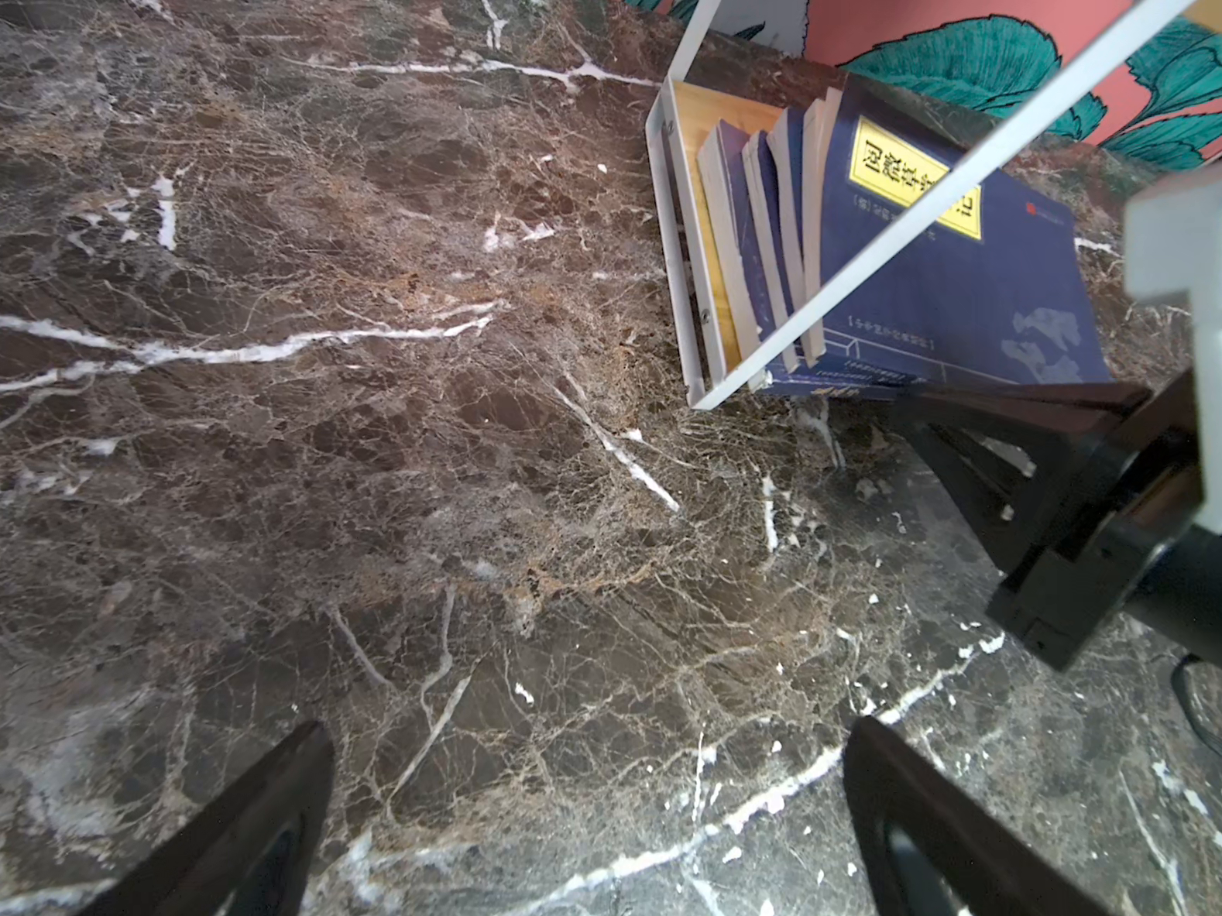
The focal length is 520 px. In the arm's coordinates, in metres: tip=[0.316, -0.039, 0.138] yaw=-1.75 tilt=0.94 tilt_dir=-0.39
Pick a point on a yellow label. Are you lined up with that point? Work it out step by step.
Yellow label: pixel (890, 169)
Spot straight below the gripper: (489, 731)
Gap right in the image: about 0.178 m
Gap up in the image: about 0.244 m
Image right, in the arm's axes = (cos(yaw), sin(yaw)) = (cos(-1.75), sin(-1.75)) = (-0.178, -0.984)
Image up, in the arm's axes = (-sin(yaw), cos(yaw)) = (0.984, -0.178)
Move = gap right * image right + gap up * image up = 0.178 * (-0.178, -0.984) + 0.244 * (0.984, -0.178) = (0.208, -0.219) m
Goal = tip + move = (0.316, -0.039) + (0.208, -0.219) = (0.524, -0.258) m
Length of the move = sqrt(0.208^2 + (-0.219)^2) = 0.302 m
Lined up (within 0.02 m)? 0.302 >= 0.02, so no
